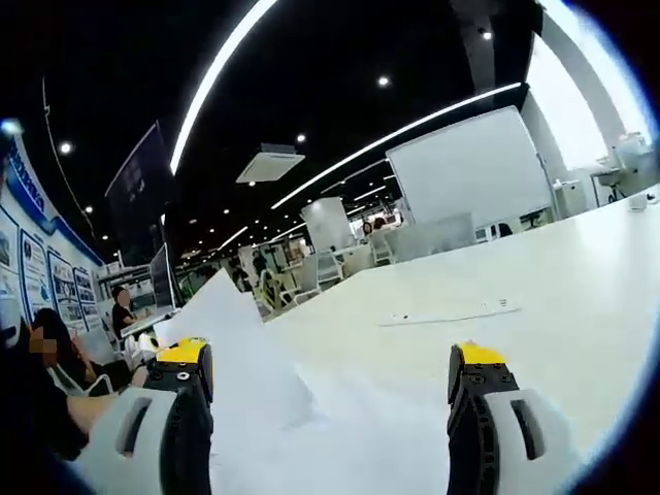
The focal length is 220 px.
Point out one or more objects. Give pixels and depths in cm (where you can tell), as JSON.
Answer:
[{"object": "seated person", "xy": [122, 309]}, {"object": "broad white table", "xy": [536, 299]}, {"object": "blue wall posters", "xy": [26, 263]}, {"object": "white paper", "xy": [258, 382], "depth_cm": 24.1}]

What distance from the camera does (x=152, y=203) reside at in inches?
24.26

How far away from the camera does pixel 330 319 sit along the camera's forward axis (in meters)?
0.569

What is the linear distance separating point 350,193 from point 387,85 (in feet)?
9.988

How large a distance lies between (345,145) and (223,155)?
2.402 m

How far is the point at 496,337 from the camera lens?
21.2cm

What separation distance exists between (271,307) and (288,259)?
2548mm

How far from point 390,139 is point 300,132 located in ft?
6.195

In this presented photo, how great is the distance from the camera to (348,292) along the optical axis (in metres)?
0.816

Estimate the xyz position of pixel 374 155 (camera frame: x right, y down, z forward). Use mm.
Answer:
(1016, -2188, 4570)

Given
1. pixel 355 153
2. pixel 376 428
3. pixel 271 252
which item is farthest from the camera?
pixel 271 252

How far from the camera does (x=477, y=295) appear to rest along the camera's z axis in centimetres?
35.9

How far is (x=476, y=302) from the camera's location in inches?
13.09

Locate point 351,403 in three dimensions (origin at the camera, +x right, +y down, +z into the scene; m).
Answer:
(0.025, 0.184, 0.213)

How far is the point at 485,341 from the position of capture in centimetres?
21.9

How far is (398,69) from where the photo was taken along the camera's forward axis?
7.013 feet

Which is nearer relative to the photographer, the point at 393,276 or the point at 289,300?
the point at 393,276

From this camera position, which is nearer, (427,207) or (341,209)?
(427,207)
